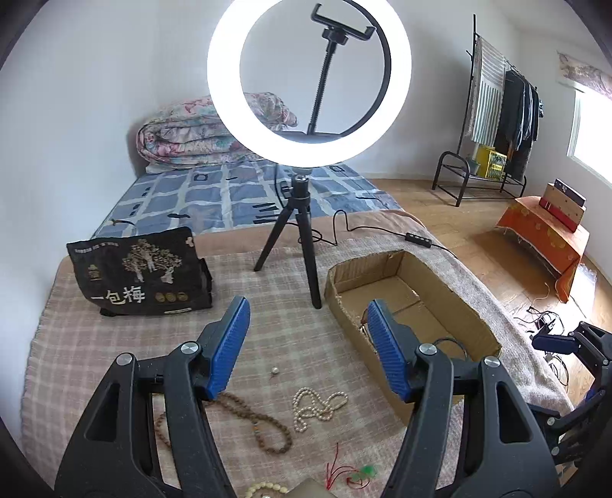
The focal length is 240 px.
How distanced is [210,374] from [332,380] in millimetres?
249

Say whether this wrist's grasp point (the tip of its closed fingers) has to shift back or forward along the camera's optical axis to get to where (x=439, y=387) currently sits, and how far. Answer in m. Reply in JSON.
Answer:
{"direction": "back", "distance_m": 0.077}

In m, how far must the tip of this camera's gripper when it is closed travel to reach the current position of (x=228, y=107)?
0.194

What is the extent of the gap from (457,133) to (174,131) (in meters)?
2.381

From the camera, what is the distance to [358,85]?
1.402 m

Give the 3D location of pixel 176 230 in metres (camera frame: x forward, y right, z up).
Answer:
(0.269, -0.167, 0.014)

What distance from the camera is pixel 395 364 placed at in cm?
7.4

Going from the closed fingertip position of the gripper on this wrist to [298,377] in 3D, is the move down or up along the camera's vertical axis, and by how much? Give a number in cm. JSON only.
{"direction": "down", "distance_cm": 14.0}

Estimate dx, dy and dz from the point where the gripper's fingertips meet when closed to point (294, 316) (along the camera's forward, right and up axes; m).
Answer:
(0.220, -0.018, -0.081)

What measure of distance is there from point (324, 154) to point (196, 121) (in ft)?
2.772

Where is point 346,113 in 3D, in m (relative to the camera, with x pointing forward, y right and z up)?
(1.516, 0.291, 0.929)

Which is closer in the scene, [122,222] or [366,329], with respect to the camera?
[366,329]

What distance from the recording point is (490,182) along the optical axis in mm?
2120

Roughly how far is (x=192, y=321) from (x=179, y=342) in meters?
0.043

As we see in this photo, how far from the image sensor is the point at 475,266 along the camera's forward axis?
99.4cm

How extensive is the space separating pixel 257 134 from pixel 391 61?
0.657ft

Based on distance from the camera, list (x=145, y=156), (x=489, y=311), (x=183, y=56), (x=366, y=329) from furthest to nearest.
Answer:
(x=183, y=56)
(x=145, y=156)
(x=489, y=311)
(x=366, y=329)

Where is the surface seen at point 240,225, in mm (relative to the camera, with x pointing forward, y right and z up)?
(582, -167, 42)

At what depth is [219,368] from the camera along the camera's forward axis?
72mm

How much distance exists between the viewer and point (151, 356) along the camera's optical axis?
25.6 cm

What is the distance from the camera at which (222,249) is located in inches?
18.46

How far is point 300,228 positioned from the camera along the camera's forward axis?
34.4cm

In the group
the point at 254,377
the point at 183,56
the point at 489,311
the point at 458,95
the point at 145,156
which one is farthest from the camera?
the point at 458,95

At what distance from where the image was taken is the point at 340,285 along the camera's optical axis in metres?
0.386

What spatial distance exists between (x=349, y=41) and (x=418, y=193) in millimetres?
1286

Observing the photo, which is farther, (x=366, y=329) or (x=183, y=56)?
(x=183, y=56)
